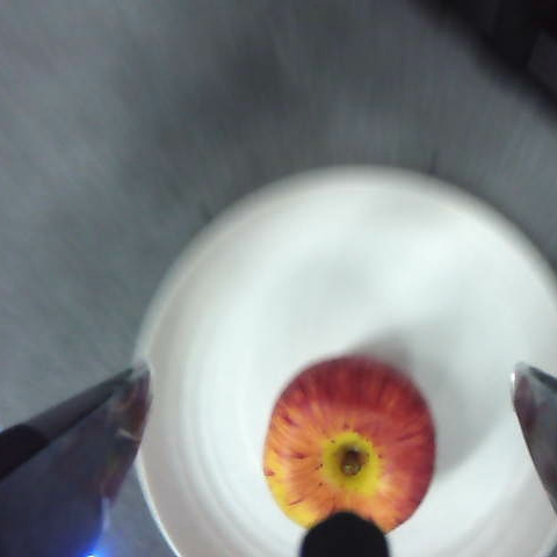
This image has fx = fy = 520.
**Question:** how do i move the hand so it points straight at the apple at (x=351, y=453), left/right and up/down
**Answer:** 0.5 cm to the right and 5.3 cm down.

**Question:** does the gripper need to shift right to line up with the plate at (x=304, y=290)
**Answer:** no

**Question:** Report the distance the plate at (x=304, y=290) lies ahead of the fingertips along the gripper's heading.
**Answer:** Close to 11.7 cm.

